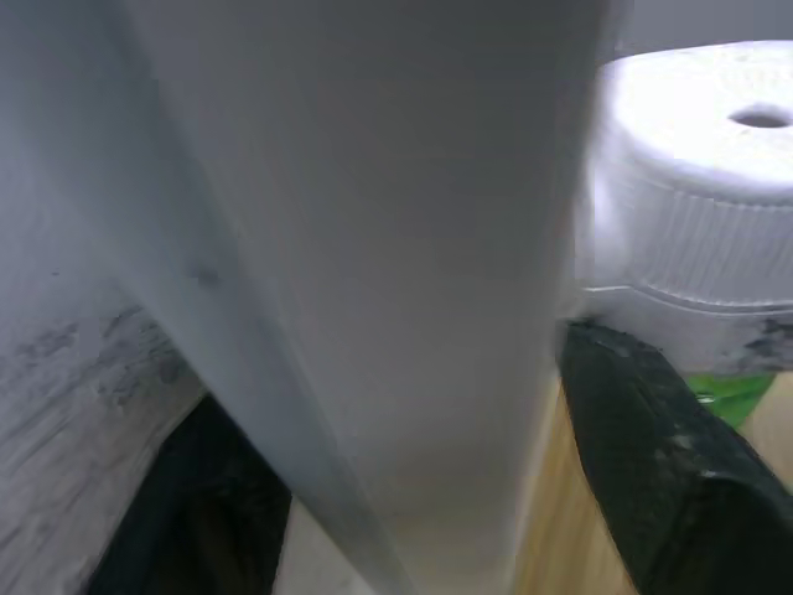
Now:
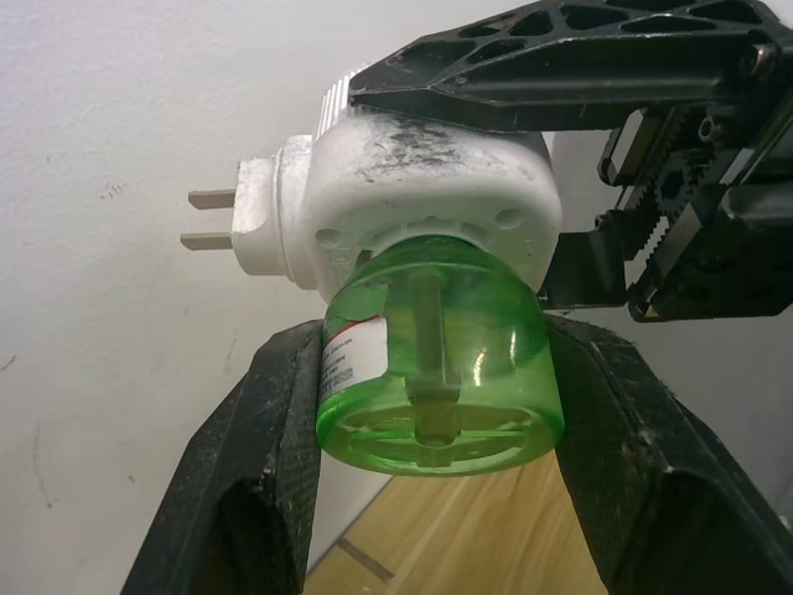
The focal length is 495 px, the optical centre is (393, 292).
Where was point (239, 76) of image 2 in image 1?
out of view
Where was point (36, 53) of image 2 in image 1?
out of view
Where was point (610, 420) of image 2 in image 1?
on the gripper
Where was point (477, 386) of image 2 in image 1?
out of view
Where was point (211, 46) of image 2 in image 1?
out of view
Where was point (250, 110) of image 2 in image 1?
out of view
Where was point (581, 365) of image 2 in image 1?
on the gripper
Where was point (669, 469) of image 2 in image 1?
on the gripper
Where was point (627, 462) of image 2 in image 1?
on the gripper
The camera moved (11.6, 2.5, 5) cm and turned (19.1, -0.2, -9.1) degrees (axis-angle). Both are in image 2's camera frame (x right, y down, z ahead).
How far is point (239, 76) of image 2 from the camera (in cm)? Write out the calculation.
Same point in image 1: out of view, so can't triangulate
Depth by eye ≈ 23.8 cm
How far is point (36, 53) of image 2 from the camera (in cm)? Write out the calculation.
Same point in image 1: out of view, so can't triangulate
Depth by eye ≈ 16.3 cm
